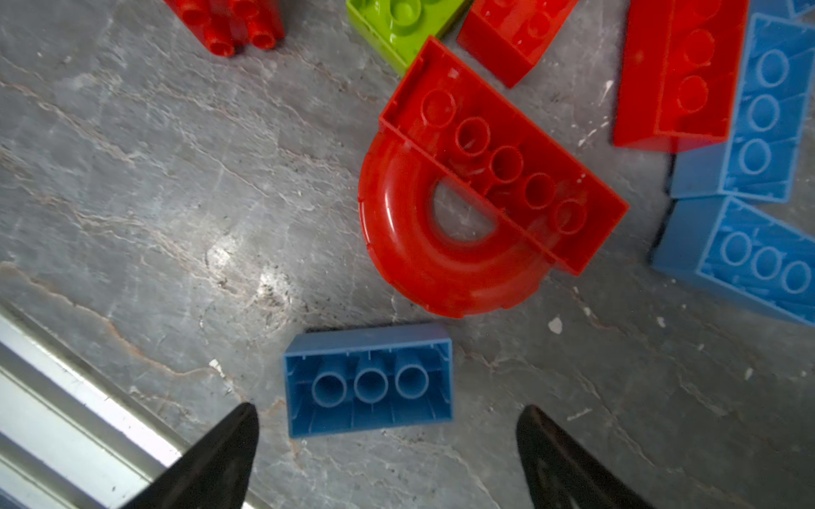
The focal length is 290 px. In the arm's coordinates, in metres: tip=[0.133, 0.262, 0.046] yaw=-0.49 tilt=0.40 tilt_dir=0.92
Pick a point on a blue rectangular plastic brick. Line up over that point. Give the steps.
Blue rectangular plastic brick: at (366, 378)
Spot straight below the gripper: (384, 389)
Offset right in the picture ≈ -0.008 m
Offset up in the picture ≈ 0.002 m
Picture right, in the arm's axes = (cos(yaw), sin(yaw)) = (cos(-0.49), sin(-0.49)) = (0.882, -0.471)
Picture up, in the arm's axes = (-sin(yaw), cos(yaw)) = (0.471, 0.882)
Move = offset right · picture right + offset up · picture up = -0.008 · (0.882, -0.471) + 0.002 · (0.471, 0.882) = (-0.006, 0.006) m
New position = tip + move = (0.133, 0.262) + (-0.006, 0.006) = (0.127, 0.268) m
Length of the move = √((-0.006)² + 0.006²) = 0.008 m
Lined up before moving (within 0.02 m)? 0.008 < 0.02, so yes
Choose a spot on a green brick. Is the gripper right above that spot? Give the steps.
Green brick: at (397, 23)
Spot straight below the gripper: (384, 389)
Offset right in the picture ≈ 0.006 m
Offset up in the picture ≈ 0.131 m
Picture right, in the arm's axes = (cos(yaw), sin(yaw)) = (cos(-0.49), sin(-0.49)) = (0.882, -0.471)
Picture up, in the arm's axes = (-sin(yaw), cos(yaw)) = (0.471, 0.882)
Move = offset right · picture right + offset up · picture up = 0.006 · (0.882, -0.471) + 0.131 · (0.471, 0.882) = (0.067, 0.113) m
New position = tip + move = (0.133, 0.262) + (0.067, 0.113) = (0.200, 0.375) m
Length of the move = √(0.067² + 0.113²) = 0.131 m
Lined up (within 0.02 m)? 0.131 ≥ 0.02, so no
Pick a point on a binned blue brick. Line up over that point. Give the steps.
Binned blue brick: at (726, 248)
Spot straight below the gripper: (384, 389)
Offset right in the picture ≈ 0.140 m
Offset up in the picture ≈ 0.051 m
Picture right, in the arm's axes = (cos(yaw), sin(yaw)) = (cos(-0.49), sin(-0.49)) = (0.882, -0.471)
Picture up, in the arm's axes = (-sin(yaw), cos(yaw)) = (0.471, 0.882)
Move = offset right · picture right + offset up · picture up = 0.140 · (0.882, -0.471) + 0.051 · (0.471, 0.882) = (0.148, -0.021) m
New position = tip + move = (0.133, 0.262) + (0.148, -0.021) = (0.281, 0.241) m
Length of the move = √(0.148² + (-0.021)²) = 0.149 m
Lined up before moving (within 0.02 m)? 0.149 ≥ 0.02, so no
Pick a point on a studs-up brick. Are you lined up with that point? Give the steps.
Studs-up brick: at (227, 23)
Spot straight below the gripper: (384, 389)
Offset right in the picture ≈ -0.055 m
Offset up in the picture ≈ 0.127 m
Picture right, in the arm's axes = (cos(yaw), sin(yaw)) = (cos(-0.49), sin(-0.49)) = (0.882, -0.471)
Picture up, in the arm's axes = (-sin(yaw), cos(yaw)) = (0.471, 0.882)
Move = offset right · picture right + offset up · picture up = -0.055 · (0.882, -0.471) + 0.127 · (0.471, 0.882) = (0.011, 0.138) m
New position = tip + move = (0.133, 0.262) + (0.011, 0.138) = (0.144, 0.400) m
Length of the move = √(0.011² + 0.138²) = 0.138 m
Lined up (within 0.02 m)? 0.138 ≥ 0.02, so no
